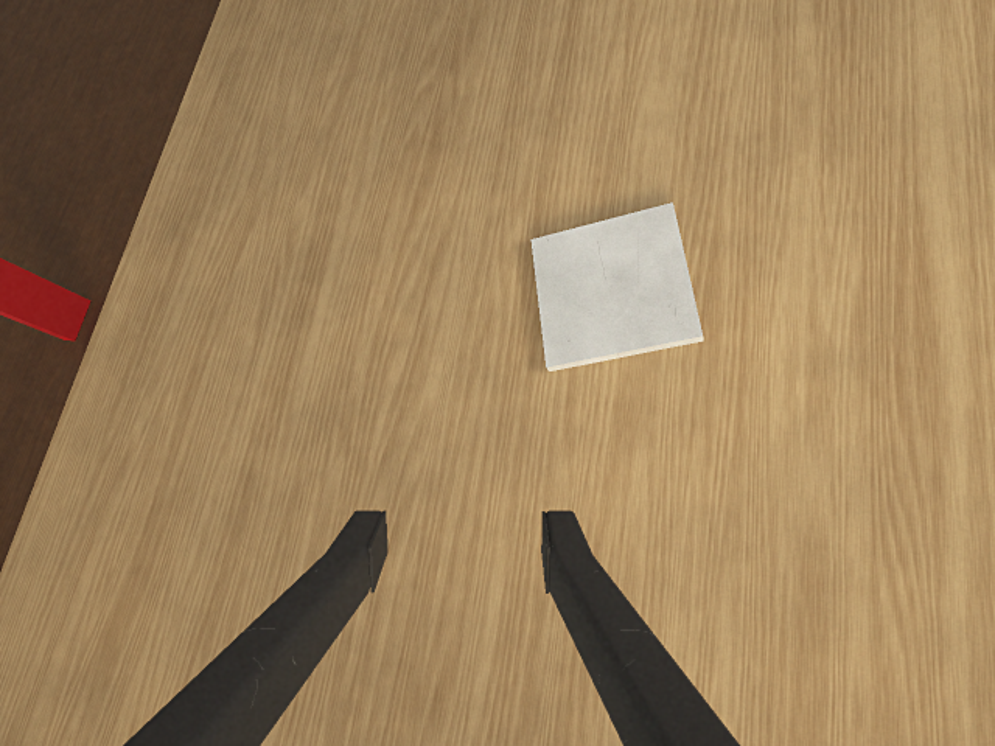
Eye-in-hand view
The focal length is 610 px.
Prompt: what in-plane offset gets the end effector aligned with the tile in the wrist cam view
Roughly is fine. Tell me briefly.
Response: Just 6cm right and 4cm up.

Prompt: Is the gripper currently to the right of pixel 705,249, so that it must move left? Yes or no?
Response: No

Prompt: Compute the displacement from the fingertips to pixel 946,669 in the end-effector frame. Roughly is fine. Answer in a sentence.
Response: I'd say 17cm right, 8cm down and 5cm forward.

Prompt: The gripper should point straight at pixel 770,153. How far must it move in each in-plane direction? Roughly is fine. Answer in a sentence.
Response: Move 14cm right and 10cm up.

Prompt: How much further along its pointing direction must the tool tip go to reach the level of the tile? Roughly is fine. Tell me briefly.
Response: 16cm.

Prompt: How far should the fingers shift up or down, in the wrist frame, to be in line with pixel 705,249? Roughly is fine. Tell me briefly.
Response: 6cm up.

